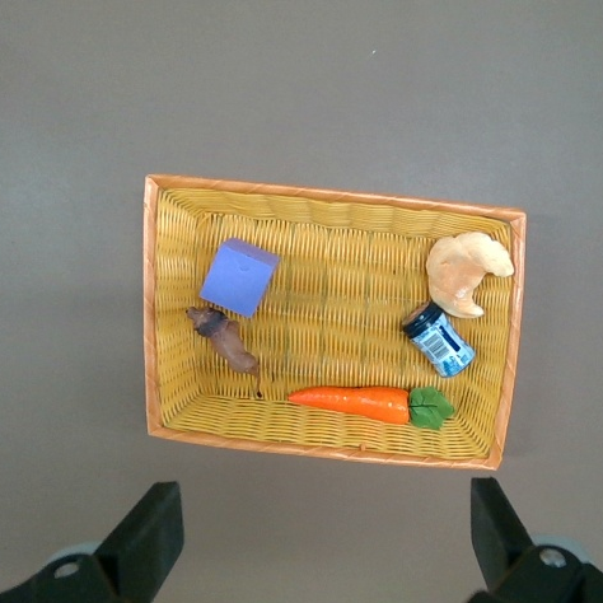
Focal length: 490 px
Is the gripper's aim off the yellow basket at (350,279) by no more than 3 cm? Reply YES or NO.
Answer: NO
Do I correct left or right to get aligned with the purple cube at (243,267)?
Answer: Hmm, left.
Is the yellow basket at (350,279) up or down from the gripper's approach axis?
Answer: In the gripper's frame, the vertical direction toward the yellow basket at (350,279) is up.
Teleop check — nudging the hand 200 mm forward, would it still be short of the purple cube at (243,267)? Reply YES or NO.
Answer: YES
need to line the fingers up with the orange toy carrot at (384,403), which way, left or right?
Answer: It's right for the orange toy carrot at (384,403).
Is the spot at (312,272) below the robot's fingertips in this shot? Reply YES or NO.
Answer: NO.
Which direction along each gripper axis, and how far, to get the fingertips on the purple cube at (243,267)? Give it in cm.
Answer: Using the gripper's own axes, the move from the fingertips to the purple cube at (243,267) is 10.7 cm left, 6.0 cm up and 35.6 cm forward.
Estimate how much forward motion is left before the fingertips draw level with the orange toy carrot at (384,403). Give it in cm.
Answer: The orange toy carrot at (384,403): 39.0 cm.
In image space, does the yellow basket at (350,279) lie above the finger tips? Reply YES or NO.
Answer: YES.
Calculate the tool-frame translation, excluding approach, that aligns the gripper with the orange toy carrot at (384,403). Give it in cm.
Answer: The gripper should go 4.2 cm right and 9.6 cm down.
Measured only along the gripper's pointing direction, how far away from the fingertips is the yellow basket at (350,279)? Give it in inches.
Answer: 16.3 in in the pointing direction.
